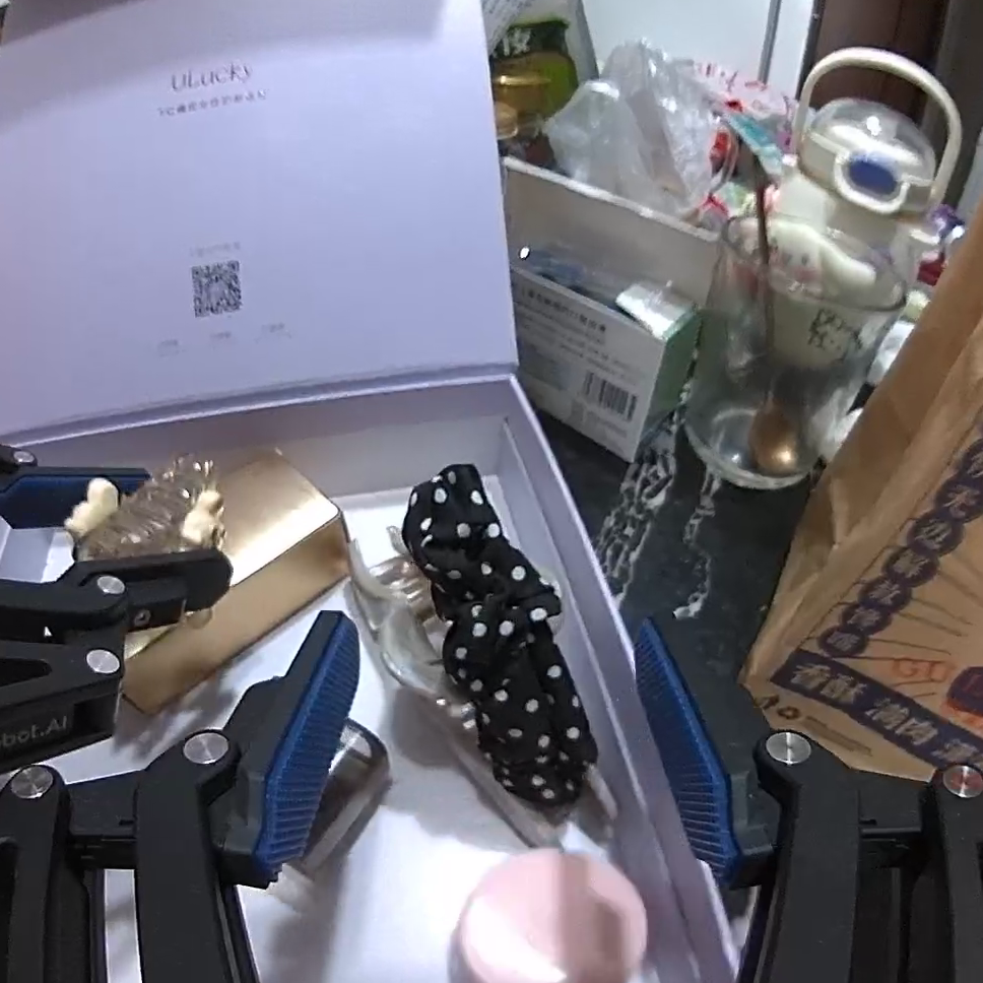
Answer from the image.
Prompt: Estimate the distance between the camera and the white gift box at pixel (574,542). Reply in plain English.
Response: The range from the camera to the white gift box at pixel (574,542) is 19.1 centimeters.

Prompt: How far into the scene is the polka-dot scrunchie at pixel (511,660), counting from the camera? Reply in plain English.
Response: From the viewpoint of this photo, the polka-dot scrunchie at pixel (511,660) is 14.0 centimeters away.

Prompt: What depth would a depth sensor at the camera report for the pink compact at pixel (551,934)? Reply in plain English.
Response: The pink compact at pixel (551,934) is at a depth of 12.9 centimeters.

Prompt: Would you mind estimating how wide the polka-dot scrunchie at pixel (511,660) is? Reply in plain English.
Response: The width of the polka-dot scrunchie at pixel (511,660) is 2.7 centimeters.

